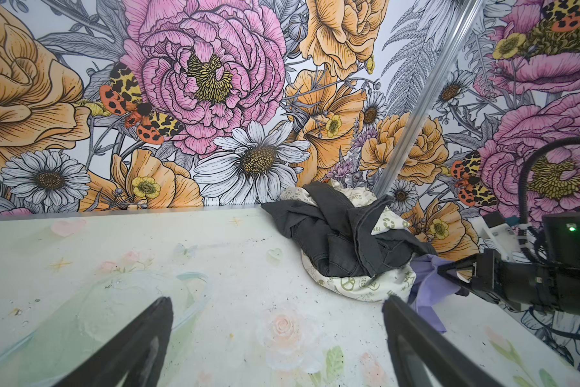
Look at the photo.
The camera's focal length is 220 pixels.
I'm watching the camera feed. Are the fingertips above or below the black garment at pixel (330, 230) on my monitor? Below.
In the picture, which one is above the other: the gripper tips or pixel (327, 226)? Pixel (327, 226).
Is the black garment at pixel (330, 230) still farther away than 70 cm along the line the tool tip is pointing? Nope.
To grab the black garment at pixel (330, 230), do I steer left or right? Right.
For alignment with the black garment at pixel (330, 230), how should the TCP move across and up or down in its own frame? 12.3 cm to the right and 22.0 cm down.
